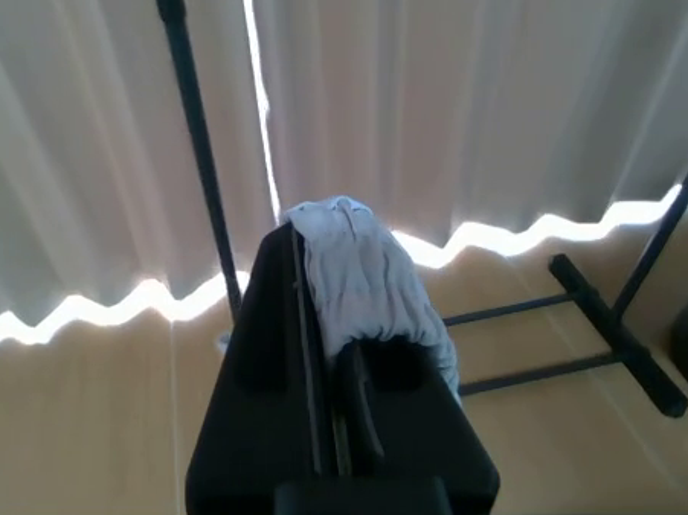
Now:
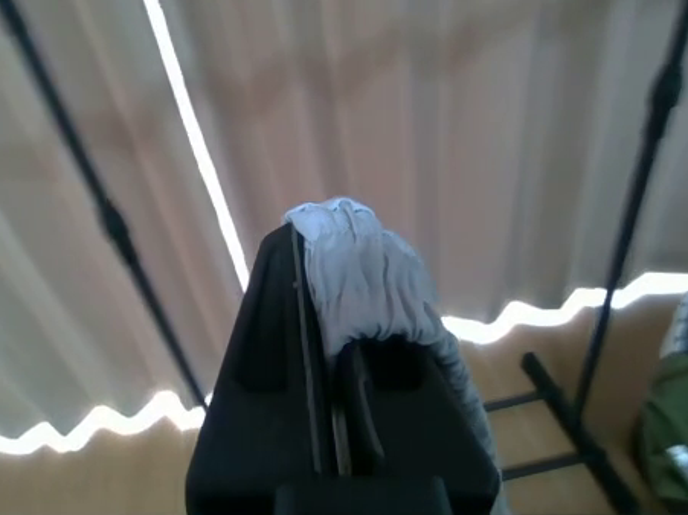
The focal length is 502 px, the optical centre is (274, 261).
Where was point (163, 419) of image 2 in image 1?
[149, 310]
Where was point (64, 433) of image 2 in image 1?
[32, 324]
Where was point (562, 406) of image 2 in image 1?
[597, 306]
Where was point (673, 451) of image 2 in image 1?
out of view
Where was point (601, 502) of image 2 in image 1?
[644, 398]
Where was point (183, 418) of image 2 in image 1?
[173, 309]
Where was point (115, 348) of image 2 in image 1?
[100, 221]
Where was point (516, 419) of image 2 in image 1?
[546, 320]
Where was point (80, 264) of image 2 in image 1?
[67, 98]
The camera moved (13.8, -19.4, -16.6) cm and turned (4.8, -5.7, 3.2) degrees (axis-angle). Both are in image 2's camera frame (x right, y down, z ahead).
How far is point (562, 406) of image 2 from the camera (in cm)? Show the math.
In image 1: (597, 306)
Lens distortion: small
With the camera's turn undone = (597, 306) rotated by (-4.8, 5.7, -3.2) degrees = (680, 333)
Shift in x = 680 - 562 = 118 px
Pixels from centre = 680 - 274 = 406 px
Depth = (focal length · move right - pixels from centre · move ahead) / shift = (502 · 13.8 - 406 · (-16.6)) / 118 = (6927.6 - (-6739.6)) / 118 = 13667.2 / 118 = 115.8 cm
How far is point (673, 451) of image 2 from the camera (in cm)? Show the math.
In image 1: out of view, so can't triangulate
Depth by eye ≈ 67.2 cm
